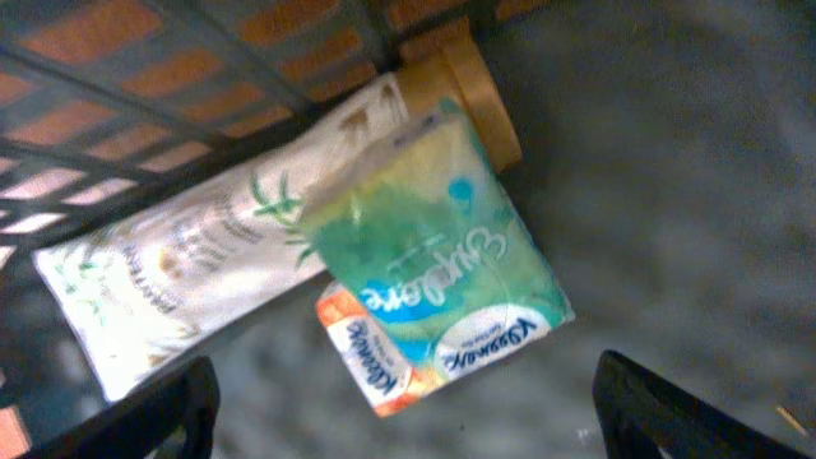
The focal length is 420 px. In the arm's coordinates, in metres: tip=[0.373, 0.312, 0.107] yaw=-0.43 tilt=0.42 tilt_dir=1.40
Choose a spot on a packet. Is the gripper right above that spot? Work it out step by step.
Packet: at (415, 231)
Where the gripper would land: (414, 346)
Offset right in the image ≈ 0.001 m
Offset up in the image ≈ 0.032 m
Image right, in the arm's axes = (cos(yaw), sin(yaw)) = (cos(-0.43), sin(-0.43)) = (0.909, -0.417)
Image up, in the arm's axes = (-sin(yaw), cos(yaw)) = (0.417, 0.909)
Move = offset right · image right + offset up · image up = 0.001 · (0.909, -0.417) + 0.032 · (0.417, 0.909) = (0.014, 0.029) m
Target = tip + move = (0.373, 0.312) + (0.014, 0.029) = (0.387, 0.341) m
Length of the move = √(0.014² + 0.029²) = 0.032 m
Lined up (within 0.02 m)? 0.032 ≥ 0.02, so no
